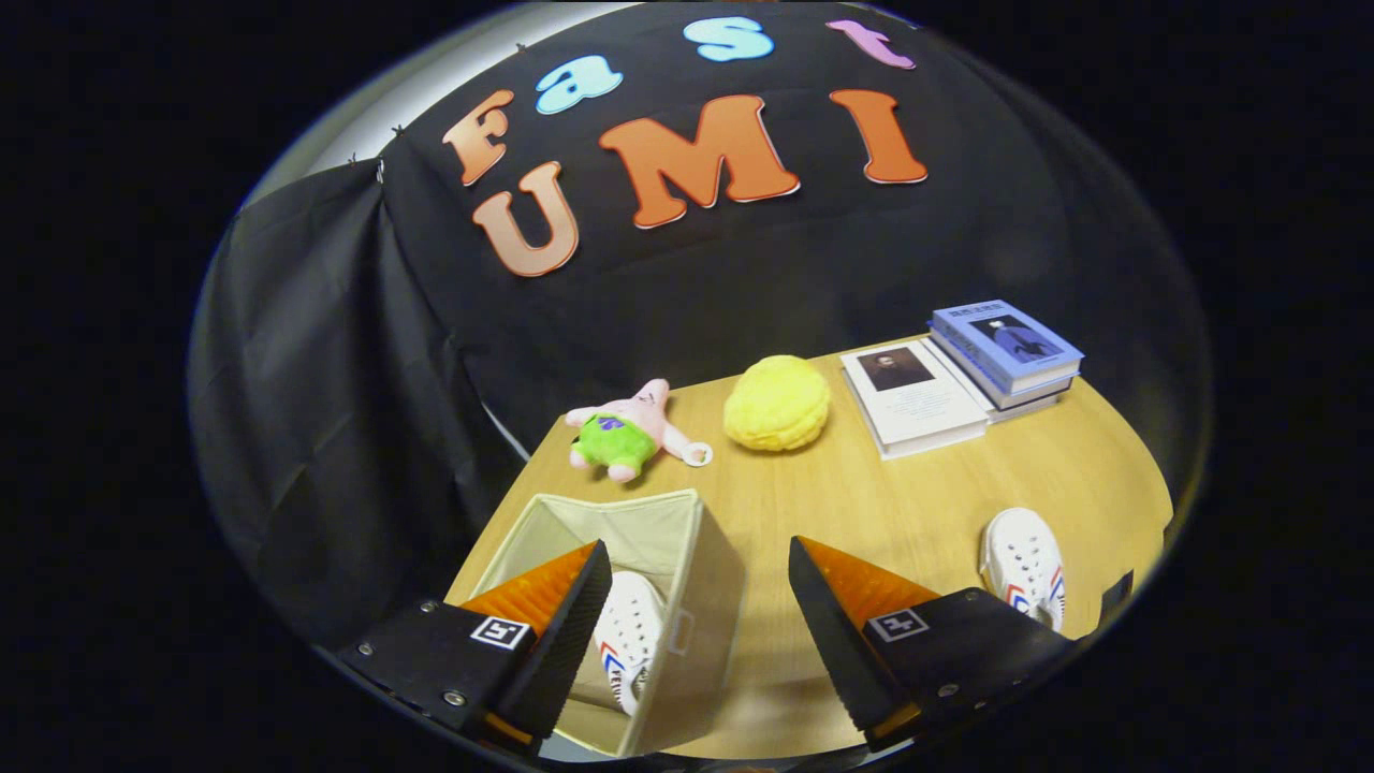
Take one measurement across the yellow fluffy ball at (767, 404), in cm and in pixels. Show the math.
Physical size ≈ 14.7 cm
Opposite edges: (724, 404), (830, 404)
Size in the image = 830 − 724 = 106 px
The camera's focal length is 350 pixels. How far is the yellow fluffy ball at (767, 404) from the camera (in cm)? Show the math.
Distance from the camera = focal length × physical size / size in the image = 350 × 14.7 / 106 = 48.5 cm
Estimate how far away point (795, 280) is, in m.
0.685
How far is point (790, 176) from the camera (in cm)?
54.7
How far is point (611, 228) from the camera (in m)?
0.661
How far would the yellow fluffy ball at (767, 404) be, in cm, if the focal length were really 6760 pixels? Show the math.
Distance from the camera = focal length × physical size / size in the image = 6760 × 14.7 / 106 = 937.5 cm
